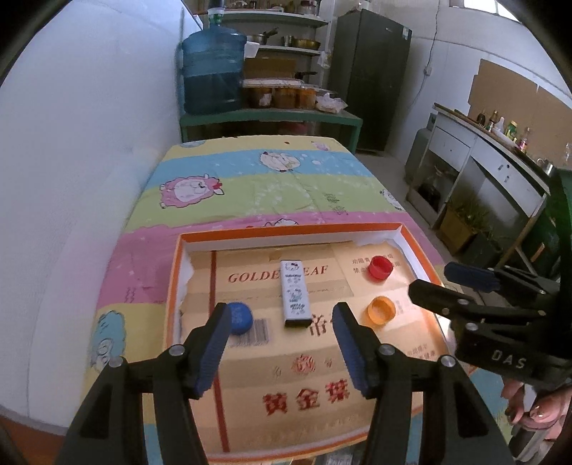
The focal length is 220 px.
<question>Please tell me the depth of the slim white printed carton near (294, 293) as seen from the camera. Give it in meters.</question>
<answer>~0.209 meters.</answer>
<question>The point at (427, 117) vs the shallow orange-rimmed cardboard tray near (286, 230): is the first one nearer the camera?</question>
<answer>No.</answer>
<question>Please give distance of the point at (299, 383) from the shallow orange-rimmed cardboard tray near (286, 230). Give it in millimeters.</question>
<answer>~167 millimeters.</answer>
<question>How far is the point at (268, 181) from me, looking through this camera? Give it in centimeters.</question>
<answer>~38.3 centimeters.</answer>
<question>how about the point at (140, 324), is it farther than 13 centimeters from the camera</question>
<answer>Yes.</answer>
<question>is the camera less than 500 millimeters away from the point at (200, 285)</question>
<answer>Yes.</answer>
